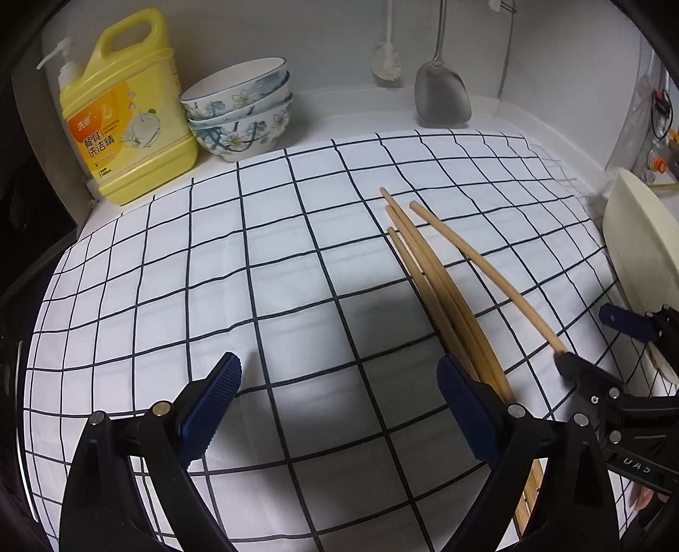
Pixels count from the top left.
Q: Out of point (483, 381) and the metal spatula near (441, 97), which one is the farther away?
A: metal spatula near (441, 97)
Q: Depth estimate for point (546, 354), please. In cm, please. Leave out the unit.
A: 12.1
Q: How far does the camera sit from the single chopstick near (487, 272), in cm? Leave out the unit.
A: 15.6
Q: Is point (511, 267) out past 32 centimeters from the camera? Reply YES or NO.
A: NO
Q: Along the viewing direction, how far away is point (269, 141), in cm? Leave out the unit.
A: 23.1
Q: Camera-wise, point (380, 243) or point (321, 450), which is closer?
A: point (321, 450)
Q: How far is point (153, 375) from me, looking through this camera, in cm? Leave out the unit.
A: 12.1
